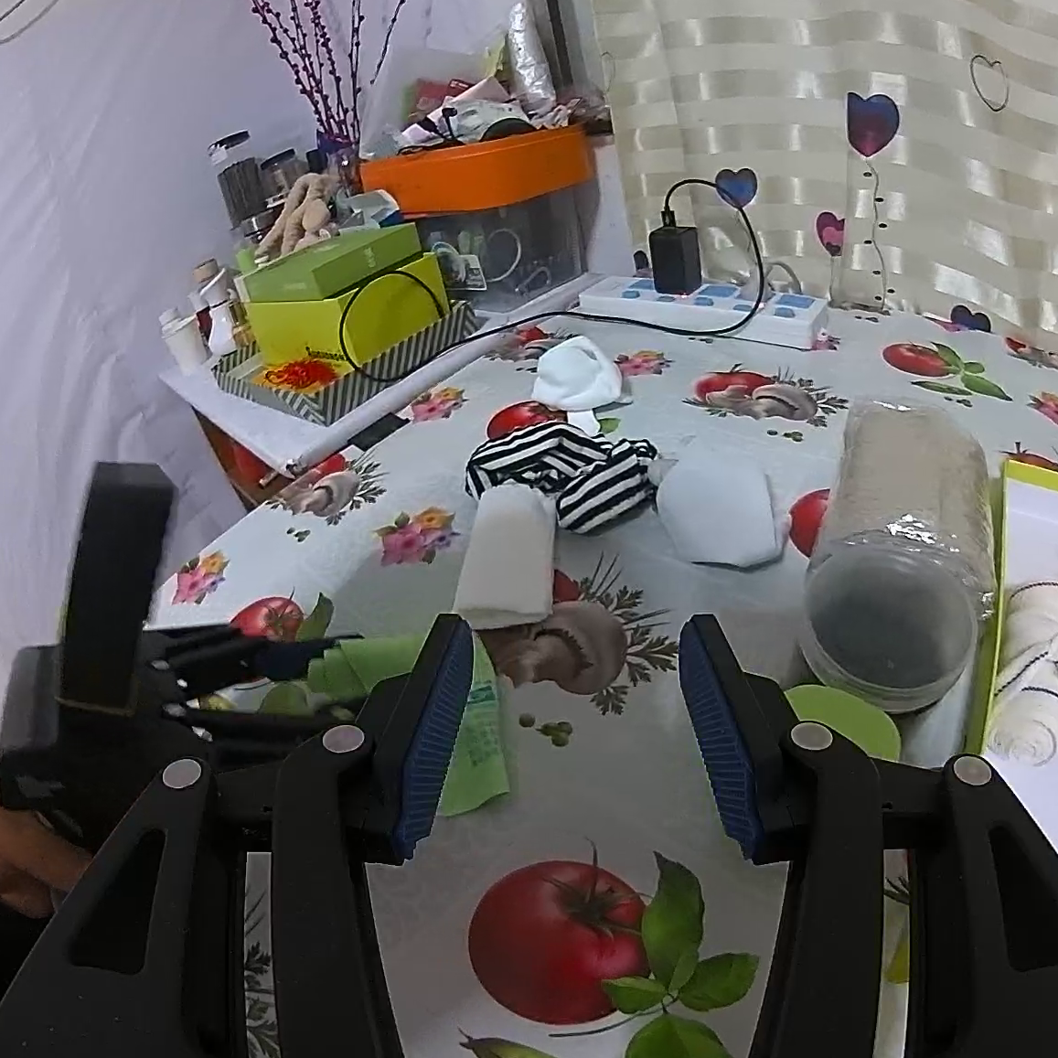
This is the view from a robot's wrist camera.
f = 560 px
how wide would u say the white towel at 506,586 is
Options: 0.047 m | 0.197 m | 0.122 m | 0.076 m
0.047 m

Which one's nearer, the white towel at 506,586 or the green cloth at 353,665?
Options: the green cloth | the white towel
the green cloth

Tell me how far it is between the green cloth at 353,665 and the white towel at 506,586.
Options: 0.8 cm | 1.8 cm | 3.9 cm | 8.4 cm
8.4 cm

